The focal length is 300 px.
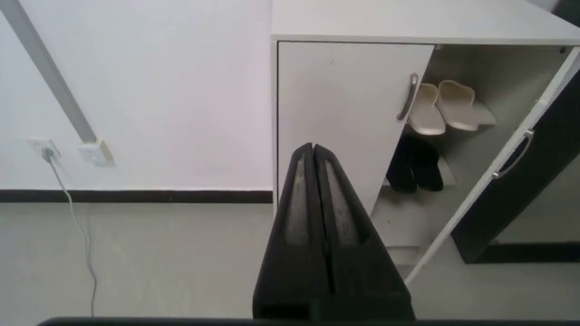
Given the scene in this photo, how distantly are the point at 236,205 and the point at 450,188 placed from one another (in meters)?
0.713

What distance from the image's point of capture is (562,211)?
803 millimetres

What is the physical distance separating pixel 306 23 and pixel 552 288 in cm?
117.5

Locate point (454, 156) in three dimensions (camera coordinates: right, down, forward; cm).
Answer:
(45.2, -2.8, 81.0)

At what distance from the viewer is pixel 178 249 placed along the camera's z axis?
0.999 m

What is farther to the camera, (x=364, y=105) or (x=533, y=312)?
(x=533, y=312)

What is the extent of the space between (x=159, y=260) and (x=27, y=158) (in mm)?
533

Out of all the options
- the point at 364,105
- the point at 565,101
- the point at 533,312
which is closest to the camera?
the point at 364,105

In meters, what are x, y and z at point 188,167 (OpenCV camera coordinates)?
(-0.339, 0.005, 1.000)

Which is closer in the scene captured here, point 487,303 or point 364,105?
point 364,105

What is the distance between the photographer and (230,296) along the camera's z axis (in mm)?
910

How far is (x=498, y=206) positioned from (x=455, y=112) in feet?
1.271

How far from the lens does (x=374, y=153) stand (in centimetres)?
60.4

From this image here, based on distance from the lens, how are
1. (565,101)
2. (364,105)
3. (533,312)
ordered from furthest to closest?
(533,312)
(565,101)
(364,105)

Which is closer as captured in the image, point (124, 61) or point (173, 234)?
point (124, 61)

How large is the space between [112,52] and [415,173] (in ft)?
2.704

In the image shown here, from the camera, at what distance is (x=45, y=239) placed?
100.9cm

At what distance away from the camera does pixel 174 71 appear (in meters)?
0.751

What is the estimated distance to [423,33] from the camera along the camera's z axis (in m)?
0.434

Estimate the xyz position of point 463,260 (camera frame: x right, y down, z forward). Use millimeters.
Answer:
(603, 325, 1022)

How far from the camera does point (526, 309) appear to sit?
933mm

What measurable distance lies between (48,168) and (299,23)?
101.3 cm

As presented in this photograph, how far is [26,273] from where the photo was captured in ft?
3.075
